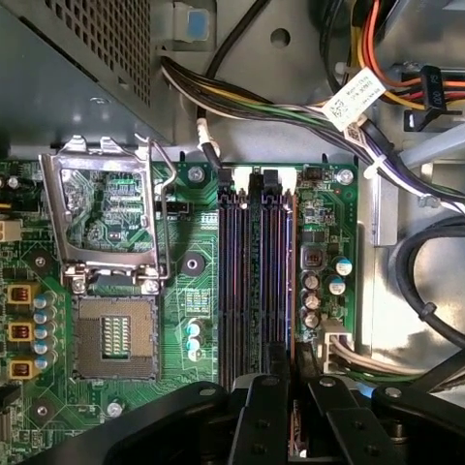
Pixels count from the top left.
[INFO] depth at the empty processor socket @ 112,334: 18.9 centimeters
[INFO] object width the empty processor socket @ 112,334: 4.0 centimeters
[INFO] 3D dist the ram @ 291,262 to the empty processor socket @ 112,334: 9.6 centimeters
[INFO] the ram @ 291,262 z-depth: 17.3 centimeters
